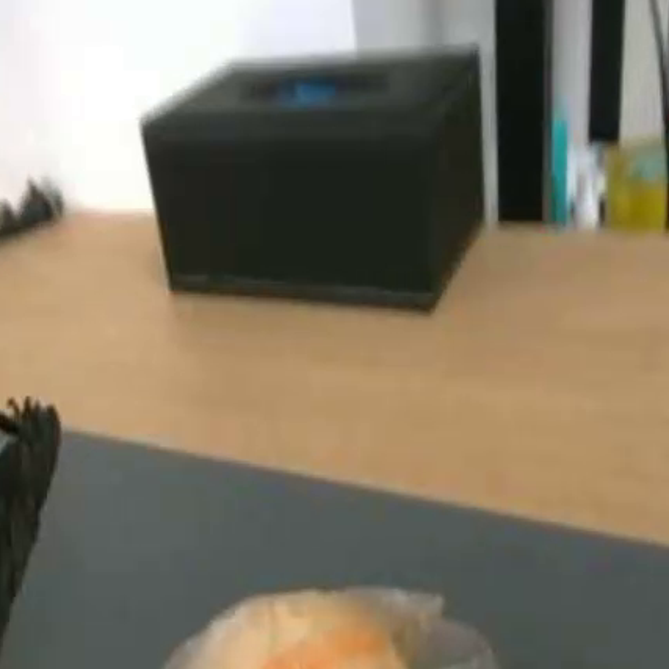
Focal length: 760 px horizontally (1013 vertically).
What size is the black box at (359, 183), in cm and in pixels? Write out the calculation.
True size ≈ 23.3 cm
Edges: (154, 195), (482, 177)
Size in pixels = √((482 − 154)² + (195 − 177)²) = 328 px
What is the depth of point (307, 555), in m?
0.334
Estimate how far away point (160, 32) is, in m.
0.641
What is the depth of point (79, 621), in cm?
32.9
